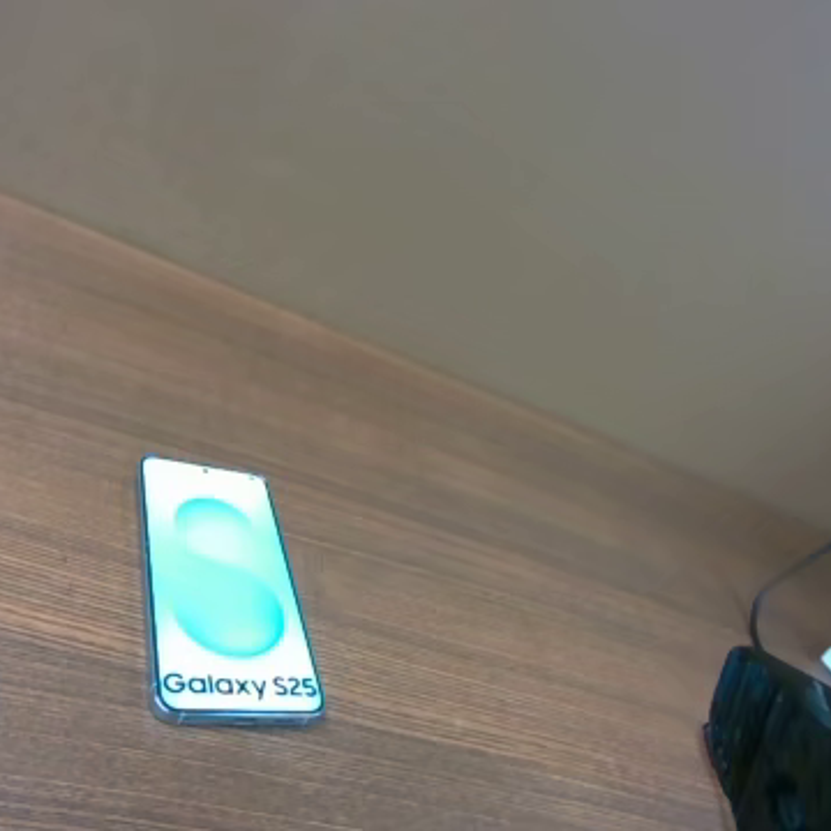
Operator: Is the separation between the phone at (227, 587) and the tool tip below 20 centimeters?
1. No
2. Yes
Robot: 1
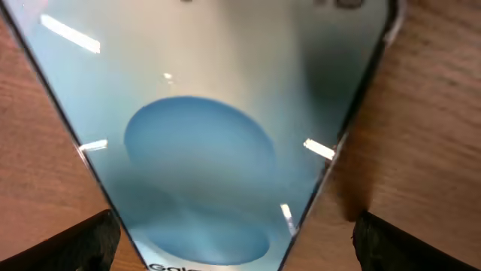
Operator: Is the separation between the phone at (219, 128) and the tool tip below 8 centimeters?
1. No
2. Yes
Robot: 2
